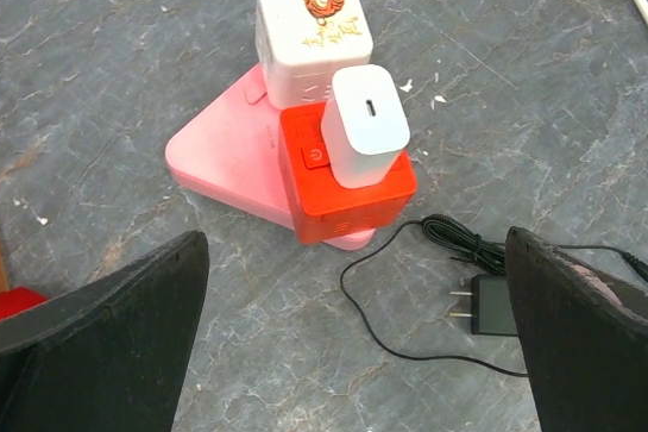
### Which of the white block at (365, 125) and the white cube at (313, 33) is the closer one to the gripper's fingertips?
white block

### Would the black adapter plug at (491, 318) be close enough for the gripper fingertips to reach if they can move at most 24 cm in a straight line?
Yes

